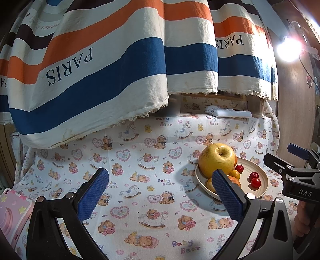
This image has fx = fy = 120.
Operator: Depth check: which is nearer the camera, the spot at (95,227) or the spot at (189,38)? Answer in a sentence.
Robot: From the camera's viewpoint, the closer of the spot at (95,227) and the spot at (189,38) is the spot at (95,227).
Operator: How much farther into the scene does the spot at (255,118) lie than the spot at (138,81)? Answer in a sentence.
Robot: Seen from the camera, the spot at (255,118) lies further off than the spot at (138,81) by about 16.8 cm.
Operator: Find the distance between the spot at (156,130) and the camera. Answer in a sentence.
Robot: The camera sees the spot at (156,130) at a depth of 28.4 cm.
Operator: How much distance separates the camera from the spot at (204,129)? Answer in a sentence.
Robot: Seen from the camera, the spot at (204,129) lies at a depth of 30.3 cm.
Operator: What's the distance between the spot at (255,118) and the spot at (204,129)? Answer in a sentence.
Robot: The distance of the spot at (255,118) from the spot at (204,129) is about 22.3 cm.
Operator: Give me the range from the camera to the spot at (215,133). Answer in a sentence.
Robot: The photo places the spot at (215,133) at a depth of 31.3 cm.
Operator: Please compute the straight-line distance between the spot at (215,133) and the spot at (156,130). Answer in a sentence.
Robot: The Euclidean distance from the spot at (215,133) to the spot at (156,130) measures 16.5 cm.
